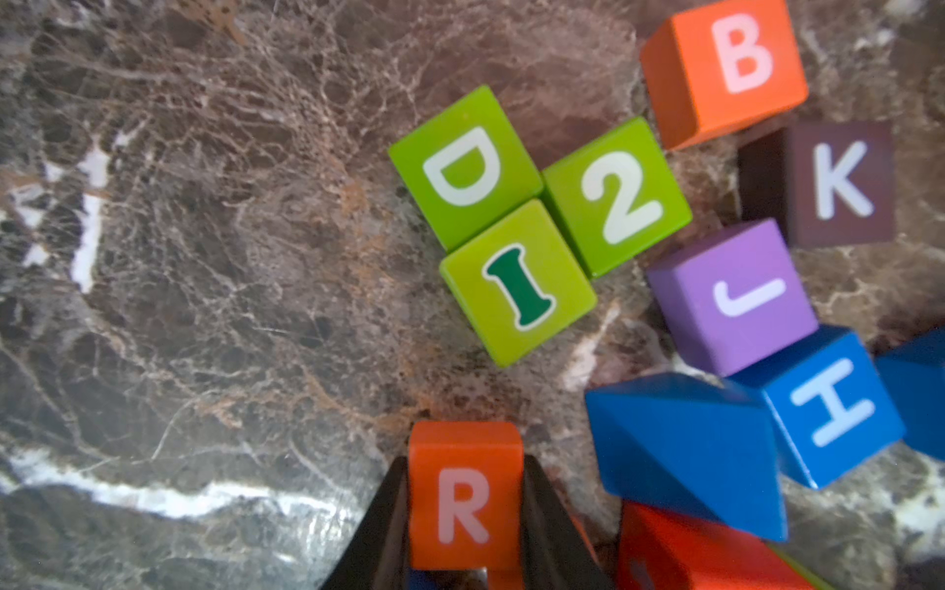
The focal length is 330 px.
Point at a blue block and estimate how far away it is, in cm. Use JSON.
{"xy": [684, 437], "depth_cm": 8.2}
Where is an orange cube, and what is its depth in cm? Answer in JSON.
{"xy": [720, 58], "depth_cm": 8.4}
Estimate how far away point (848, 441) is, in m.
0.086
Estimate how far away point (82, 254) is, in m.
0.096
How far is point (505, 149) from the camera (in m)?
0.083
